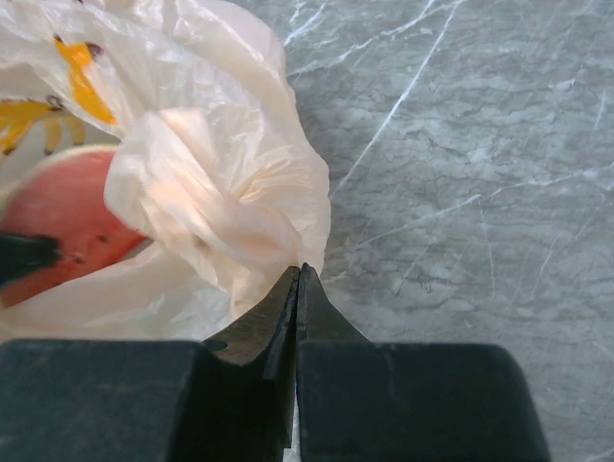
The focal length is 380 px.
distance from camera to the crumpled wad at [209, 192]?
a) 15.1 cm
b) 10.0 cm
a
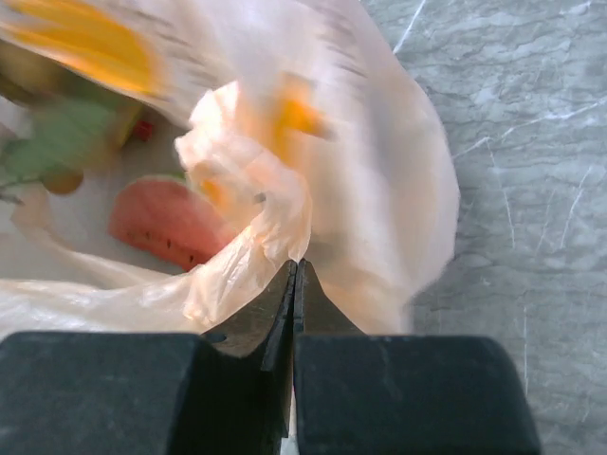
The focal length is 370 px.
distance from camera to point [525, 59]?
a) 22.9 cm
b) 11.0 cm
a
